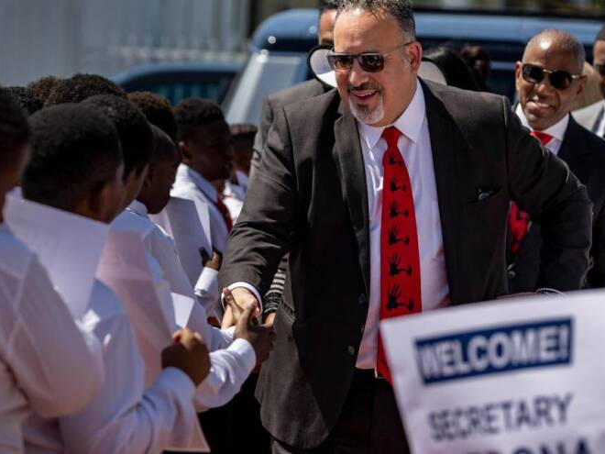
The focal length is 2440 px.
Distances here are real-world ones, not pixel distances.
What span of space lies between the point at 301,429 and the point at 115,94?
1293 millimetres

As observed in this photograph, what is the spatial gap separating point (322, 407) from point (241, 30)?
29095mm

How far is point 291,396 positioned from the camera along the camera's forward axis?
27.0 feet

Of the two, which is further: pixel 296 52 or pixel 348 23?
pixel 296 52

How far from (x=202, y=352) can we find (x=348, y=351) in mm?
1817

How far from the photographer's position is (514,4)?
53589 millimetres

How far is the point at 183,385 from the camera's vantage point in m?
6.04

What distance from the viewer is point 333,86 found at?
434 inches

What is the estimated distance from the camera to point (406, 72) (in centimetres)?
838

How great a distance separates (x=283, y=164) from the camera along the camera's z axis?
8242mm

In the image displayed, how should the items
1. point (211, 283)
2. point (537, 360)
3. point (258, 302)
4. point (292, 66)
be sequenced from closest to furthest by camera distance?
point (537, 360)
point (258, 302)
point (211, 283)
point (292, 66)

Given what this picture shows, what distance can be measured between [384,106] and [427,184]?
0.30 meters

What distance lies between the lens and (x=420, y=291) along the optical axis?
8.04 meters

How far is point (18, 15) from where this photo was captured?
19.1m

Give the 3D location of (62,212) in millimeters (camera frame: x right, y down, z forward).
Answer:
(-545, -33, 5548)

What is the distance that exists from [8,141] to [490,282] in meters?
3.25

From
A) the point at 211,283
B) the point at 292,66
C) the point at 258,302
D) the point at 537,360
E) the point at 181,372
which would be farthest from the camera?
the point at 292,66

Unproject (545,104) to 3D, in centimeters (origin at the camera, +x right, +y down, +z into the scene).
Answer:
(108, -54, 1079)

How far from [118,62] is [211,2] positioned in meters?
8.43

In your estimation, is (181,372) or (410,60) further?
(410,60)

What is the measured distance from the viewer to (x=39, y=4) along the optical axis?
2012 centimetres

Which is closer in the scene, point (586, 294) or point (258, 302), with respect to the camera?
point (586, 294)

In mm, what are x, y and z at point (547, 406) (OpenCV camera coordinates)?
(498, 365, 4941)
